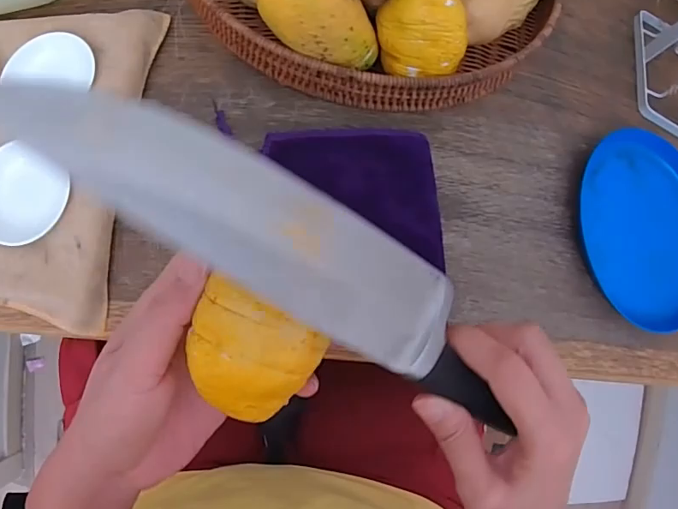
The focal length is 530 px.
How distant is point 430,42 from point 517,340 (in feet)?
0.73

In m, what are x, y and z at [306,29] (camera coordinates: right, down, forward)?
(-0.016, -0.153, 0.336)

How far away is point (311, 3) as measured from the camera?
323 mm

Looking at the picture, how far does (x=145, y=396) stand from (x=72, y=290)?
0.20 metres

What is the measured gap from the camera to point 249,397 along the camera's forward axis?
0.19 metres

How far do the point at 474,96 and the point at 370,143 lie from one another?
0.350ft

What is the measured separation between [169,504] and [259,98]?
0.33 metres

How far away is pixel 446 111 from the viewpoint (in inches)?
16.86

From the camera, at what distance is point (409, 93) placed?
389mm

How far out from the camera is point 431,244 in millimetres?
405

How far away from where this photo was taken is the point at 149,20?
15.41 inches

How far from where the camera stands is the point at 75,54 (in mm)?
364

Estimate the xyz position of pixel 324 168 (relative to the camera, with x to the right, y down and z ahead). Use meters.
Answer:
(-0.010, -0.065, 0.394)

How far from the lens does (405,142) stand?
39.8cm

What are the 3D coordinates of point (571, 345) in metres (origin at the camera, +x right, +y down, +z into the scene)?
(0.204, 0.068, 0.421)

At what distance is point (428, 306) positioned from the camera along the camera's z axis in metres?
0.22
